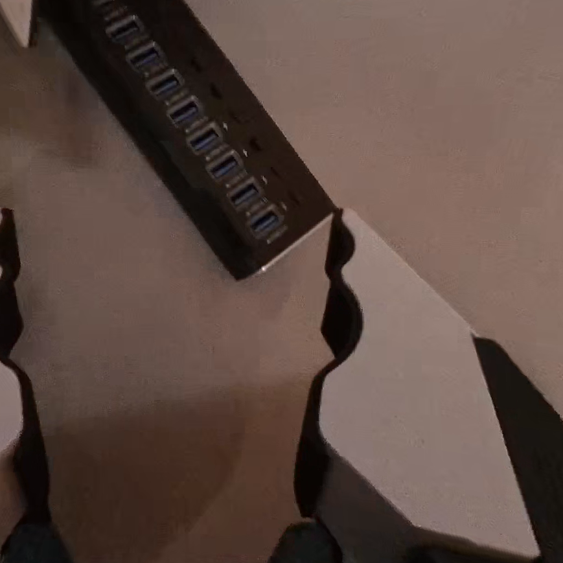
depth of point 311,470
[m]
roughly 0.080 m
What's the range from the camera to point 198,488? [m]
roughly 0.205 m
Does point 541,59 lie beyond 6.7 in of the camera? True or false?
true
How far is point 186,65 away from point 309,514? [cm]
roughly 18.0 cm
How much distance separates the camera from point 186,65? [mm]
roughly 206 mm
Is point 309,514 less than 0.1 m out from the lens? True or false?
true
